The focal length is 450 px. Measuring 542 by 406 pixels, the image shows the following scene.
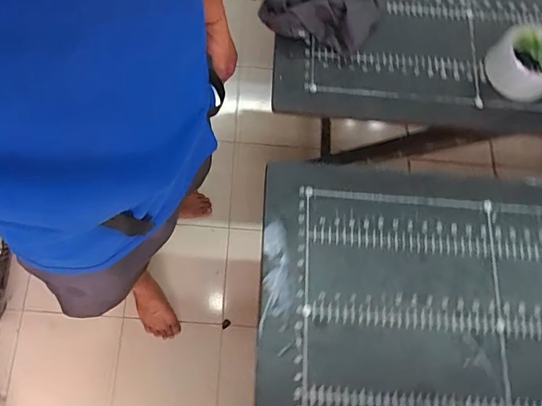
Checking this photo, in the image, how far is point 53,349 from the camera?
1.32 metres

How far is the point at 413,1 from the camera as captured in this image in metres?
0.77

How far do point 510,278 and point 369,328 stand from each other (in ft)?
0.68

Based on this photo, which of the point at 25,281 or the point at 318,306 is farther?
the point at 25,281

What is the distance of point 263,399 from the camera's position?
21.50 inches

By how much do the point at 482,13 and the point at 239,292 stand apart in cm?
101.9

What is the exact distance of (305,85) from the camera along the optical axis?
68.3 centimetres

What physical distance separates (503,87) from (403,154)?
1.224 feet

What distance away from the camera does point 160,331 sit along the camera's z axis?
136.6 cm

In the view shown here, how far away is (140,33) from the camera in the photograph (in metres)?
0.38

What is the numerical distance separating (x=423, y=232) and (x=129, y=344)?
107.7cm

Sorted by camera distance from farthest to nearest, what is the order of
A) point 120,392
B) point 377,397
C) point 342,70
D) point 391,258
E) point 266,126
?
point 266,126, point 120,392, point 342,70, point 391,258, point 377,397

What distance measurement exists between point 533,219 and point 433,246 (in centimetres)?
15.9

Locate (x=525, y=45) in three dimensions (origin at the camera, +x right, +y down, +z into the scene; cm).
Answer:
(40.0, -25.2, 75.1)

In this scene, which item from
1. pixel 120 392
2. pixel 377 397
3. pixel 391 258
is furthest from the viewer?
pixel 120 392

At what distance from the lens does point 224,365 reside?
1.38 m

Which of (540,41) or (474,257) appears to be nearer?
(474,257)

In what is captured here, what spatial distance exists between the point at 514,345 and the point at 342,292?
224 mm

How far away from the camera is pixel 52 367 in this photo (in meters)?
1.30

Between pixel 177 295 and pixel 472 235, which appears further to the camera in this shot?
pixel 177 295

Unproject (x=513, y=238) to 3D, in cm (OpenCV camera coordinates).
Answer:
(33.4, 4.9, 66.1)

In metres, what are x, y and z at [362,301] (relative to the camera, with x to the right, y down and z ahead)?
(0.116, 0.127, 0.594)

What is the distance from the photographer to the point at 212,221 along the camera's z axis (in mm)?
1526
